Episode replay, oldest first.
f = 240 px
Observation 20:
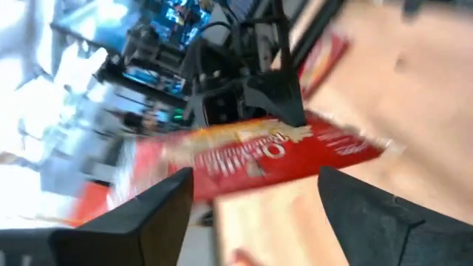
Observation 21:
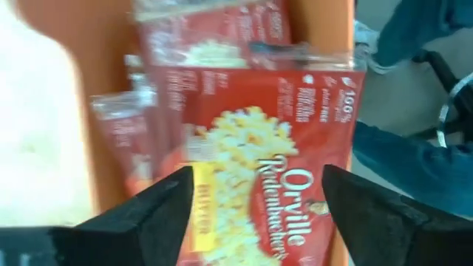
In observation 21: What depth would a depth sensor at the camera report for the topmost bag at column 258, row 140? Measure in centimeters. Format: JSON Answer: {"result_cm": 13.6}
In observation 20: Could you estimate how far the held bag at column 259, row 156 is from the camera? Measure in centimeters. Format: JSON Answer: {"result_cm": 16.8}
